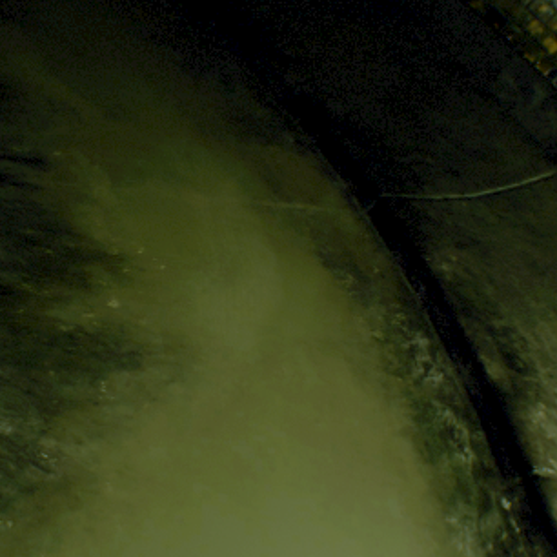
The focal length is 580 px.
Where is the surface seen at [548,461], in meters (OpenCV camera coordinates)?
(0.85, 0.59, 2.04)

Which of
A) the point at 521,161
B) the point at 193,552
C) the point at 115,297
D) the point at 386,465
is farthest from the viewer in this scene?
the point at 521,161

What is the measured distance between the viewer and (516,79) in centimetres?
362

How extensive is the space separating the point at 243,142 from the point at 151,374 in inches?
50.8

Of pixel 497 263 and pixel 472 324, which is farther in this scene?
pixel 497 263

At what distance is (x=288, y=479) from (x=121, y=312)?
0.57m

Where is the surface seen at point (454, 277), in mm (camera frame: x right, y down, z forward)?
(696, -7, 2501)

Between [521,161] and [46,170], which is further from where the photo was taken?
[521,161]

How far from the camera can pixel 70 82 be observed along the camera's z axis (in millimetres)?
1860

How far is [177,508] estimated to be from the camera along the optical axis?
1191mm

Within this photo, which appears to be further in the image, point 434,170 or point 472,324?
point 434,170

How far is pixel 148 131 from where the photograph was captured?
198 centimetres

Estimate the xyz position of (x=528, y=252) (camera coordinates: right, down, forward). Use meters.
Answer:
(1.18, -0.13, 3.01)

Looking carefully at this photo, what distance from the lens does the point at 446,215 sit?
2865 millimetres

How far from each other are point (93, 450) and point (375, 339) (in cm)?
118

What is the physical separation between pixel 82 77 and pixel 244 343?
1.09 m

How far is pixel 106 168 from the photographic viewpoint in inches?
67.3

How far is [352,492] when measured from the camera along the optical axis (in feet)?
5.10

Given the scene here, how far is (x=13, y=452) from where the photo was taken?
3.39 feet

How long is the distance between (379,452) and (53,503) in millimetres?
980

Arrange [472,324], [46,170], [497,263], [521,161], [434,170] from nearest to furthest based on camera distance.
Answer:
[46,170] → [472,324] → [497,263] → [434,170] → [521,161]

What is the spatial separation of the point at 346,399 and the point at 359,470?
0.22 metres

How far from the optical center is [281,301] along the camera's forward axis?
1.87 metres
